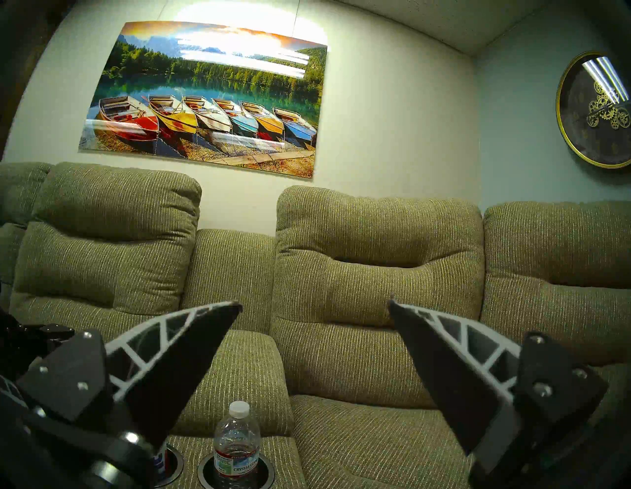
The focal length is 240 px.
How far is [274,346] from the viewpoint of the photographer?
602 mm

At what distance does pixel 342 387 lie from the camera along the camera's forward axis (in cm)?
62.6

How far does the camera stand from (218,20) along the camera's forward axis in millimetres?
1091

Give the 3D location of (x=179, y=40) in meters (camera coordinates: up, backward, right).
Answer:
(1.045, -1.043, -0.692)

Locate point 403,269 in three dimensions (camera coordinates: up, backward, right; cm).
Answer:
(-9.4, -76.5, 29.7)

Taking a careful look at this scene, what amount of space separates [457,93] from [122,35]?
6.889ft

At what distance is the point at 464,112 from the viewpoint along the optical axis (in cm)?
146.9

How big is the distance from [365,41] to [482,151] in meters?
1.03

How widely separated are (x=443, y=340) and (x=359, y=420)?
1.924 ft

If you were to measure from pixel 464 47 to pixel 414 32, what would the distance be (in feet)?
1.36

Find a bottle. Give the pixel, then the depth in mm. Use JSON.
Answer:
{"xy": [236, 443], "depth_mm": 260}

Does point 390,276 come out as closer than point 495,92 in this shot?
Yes

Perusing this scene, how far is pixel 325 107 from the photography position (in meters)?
1.24

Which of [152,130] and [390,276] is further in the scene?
[152,130]

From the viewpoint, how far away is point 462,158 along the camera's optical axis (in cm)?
145.4

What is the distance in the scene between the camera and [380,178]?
1318 millimetres

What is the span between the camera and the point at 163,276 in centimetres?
66.7

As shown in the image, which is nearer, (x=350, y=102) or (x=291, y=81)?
(x=291, y=81)
